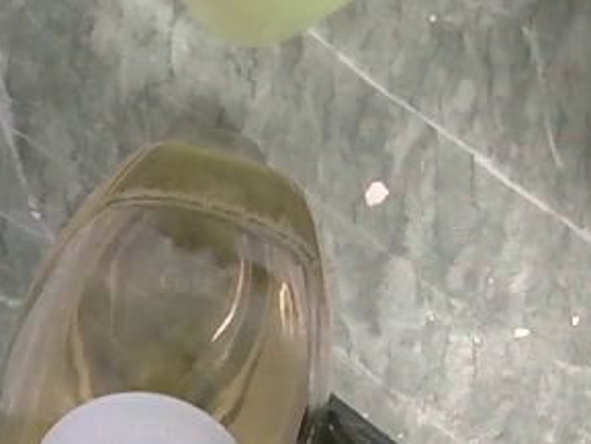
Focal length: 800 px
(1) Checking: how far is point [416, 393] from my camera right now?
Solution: Roughly 279 mm
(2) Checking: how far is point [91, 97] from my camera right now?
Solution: Roughly 251 mm
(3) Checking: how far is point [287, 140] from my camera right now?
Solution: Roughly 261 mm
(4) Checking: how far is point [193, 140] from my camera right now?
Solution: Roughly 258 mm
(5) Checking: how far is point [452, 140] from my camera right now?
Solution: Roughly 268 mm
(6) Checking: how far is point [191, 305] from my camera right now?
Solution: Roughly 128 mm
